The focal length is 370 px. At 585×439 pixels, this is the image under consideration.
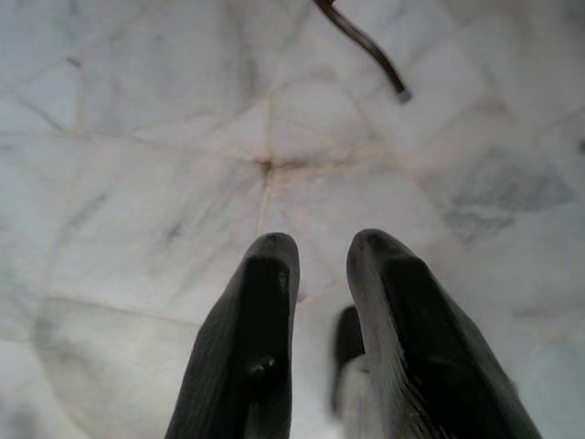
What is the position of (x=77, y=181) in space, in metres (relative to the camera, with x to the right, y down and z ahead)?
(-0.458, -0.076, 0.773)

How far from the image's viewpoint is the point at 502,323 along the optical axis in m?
0.697

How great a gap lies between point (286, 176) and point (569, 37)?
0.740 m

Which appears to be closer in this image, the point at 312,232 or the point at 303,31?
the point at 312,232

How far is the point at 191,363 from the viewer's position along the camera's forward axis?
6.3cm

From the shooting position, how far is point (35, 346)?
2.221 feet

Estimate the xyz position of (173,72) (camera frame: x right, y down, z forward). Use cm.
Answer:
(-27.5, -32.6, 82.9)

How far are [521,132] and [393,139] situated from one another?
0.977ft

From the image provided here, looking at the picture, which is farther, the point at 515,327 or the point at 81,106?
the point at 81,106

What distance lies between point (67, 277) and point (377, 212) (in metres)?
0.612

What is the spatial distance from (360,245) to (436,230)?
688mm

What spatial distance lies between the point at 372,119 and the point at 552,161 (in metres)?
0.410

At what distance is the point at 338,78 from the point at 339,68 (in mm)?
26

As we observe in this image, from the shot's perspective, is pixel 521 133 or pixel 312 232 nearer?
pixel 312 232

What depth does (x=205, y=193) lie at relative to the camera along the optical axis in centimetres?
74.0

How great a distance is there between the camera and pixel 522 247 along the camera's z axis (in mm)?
749

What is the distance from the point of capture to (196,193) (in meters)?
0.741

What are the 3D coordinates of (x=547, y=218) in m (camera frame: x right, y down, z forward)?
(0.530, 0.000, 0.776)

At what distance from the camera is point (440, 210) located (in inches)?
29.28

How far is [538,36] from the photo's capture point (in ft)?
2.808

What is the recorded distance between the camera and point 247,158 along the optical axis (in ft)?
2.486
